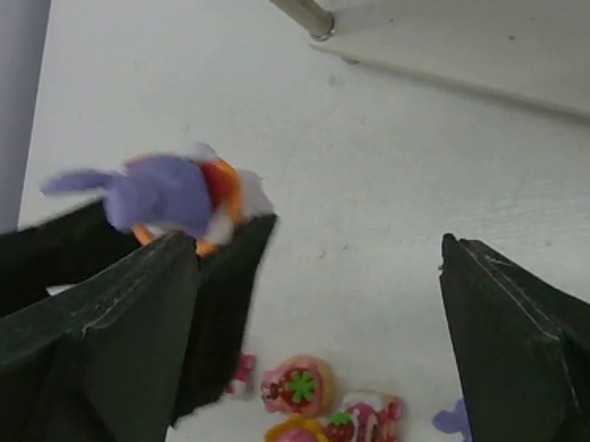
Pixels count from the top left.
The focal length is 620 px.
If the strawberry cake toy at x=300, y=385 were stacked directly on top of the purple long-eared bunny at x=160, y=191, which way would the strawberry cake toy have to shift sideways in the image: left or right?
left

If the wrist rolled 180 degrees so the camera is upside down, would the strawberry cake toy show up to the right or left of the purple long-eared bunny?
left

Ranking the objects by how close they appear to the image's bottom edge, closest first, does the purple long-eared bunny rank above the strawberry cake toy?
no

